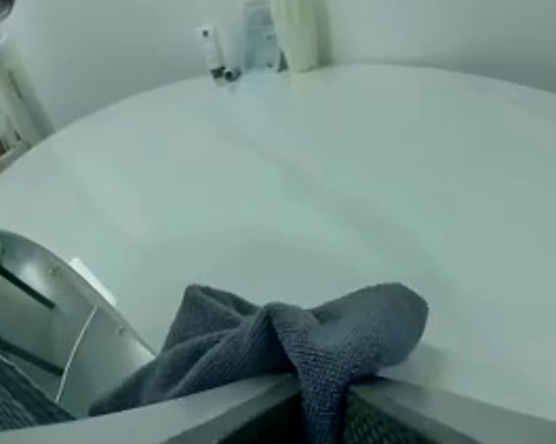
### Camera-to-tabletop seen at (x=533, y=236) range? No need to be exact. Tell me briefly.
It's about 151 millimetres away.

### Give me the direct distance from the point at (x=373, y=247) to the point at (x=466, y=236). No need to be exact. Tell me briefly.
Around 56 millimetres, point to point.

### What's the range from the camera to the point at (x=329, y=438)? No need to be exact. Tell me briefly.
Roughly 90 millimetres from the viewpoint.

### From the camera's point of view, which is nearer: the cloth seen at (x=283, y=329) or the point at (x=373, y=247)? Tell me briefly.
The cloth seen at (x=283, y=329) is closest.

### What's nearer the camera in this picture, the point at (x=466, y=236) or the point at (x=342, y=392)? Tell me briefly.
Pretty sure it's the point at (x=342, y=392).

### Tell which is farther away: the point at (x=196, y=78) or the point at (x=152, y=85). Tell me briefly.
the point at (x=152, y=85)

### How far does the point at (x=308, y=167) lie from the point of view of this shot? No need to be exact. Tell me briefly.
270 millimetres from the camera.

